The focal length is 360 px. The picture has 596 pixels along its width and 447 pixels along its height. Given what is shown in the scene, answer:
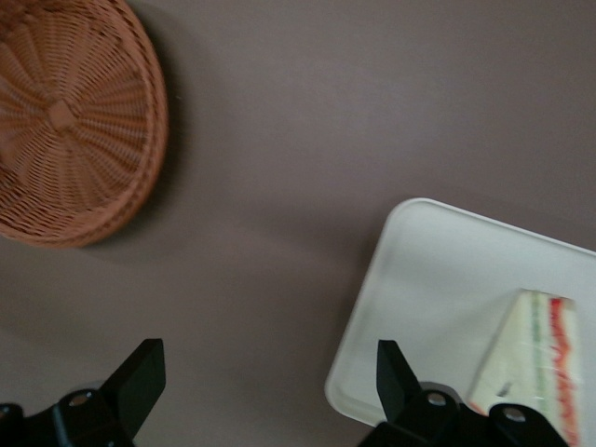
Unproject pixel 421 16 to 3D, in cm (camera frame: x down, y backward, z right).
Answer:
(-20.1, -33.9, 11.4)

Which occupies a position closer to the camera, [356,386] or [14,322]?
[356,386]

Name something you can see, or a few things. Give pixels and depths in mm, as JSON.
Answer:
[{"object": "reddish-brown wicker basket", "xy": [65, 122], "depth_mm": 410}, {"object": "cream tray", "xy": [438, 280], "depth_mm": 380}, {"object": "sandwich", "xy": [533, 364], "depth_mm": 377}]

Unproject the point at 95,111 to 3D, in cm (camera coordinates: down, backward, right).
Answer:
(-13.1, -40.1, -22.9)

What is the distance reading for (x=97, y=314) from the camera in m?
0.47

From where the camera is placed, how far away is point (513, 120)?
34.2 cm

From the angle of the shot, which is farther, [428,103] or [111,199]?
[111,199]

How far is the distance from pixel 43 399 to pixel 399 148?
23.06 inches

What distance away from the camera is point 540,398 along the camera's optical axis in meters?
0.37

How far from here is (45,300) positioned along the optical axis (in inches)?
18.85

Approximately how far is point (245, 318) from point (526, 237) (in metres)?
0.32

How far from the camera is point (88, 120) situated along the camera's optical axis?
1.327 feet

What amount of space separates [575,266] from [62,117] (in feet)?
1.87

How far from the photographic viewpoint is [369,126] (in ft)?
1.20

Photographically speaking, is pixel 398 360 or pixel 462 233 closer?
pixel 398 360

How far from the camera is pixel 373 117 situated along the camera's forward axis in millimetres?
364

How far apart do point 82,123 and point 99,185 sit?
7.2cm

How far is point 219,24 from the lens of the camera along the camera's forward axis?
373 millimetres
